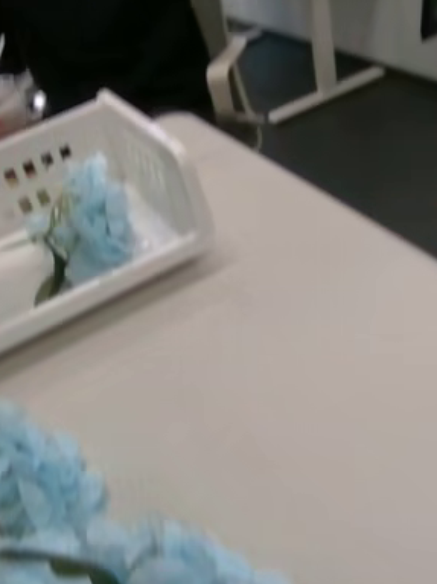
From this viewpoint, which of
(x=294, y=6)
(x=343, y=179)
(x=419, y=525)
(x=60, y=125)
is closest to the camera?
(x=419, y=525)

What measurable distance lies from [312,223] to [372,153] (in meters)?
1.738

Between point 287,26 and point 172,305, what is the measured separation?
3.064m

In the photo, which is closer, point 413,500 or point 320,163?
point 413,500

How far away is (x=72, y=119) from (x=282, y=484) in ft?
1.797

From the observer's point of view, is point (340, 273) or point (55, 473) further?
point (340, 273)

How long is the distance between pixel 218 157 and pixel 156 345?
1.207ft

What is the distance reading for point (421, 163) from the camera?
2.141 metres

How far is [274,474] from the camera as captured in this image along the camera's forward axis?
0.429m

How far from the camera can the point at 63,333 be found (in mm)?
617

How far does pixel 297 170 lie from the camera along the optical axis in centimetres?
231.2

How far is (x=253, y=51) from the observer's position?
11.073ft

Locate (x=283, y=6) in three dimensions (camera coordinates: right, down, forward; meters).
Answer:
(0.346, -1.499, 3.226)

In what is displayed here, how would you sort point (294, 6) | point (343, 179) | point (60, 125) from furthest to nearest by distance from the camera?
point (294, 6) > point (343, 179) > point (60, 125)

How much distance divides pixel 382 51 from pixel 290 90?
0.448 meters

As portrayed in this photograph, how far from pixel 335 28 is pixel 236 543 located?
9.866 ft

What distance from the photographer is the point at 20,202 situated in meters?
0.789

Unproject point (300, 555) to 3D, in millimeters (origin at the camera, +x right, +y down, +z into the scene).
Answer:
(53, 171, 377)

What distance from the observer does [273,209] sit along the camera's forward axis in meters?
0.710

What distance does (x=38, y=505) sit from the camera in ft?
1.274

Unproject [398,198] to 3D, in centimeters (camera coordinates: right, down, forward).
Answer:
(60.1, -30.9, 201.4)

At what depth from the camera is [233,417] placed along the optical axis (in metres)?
0.480
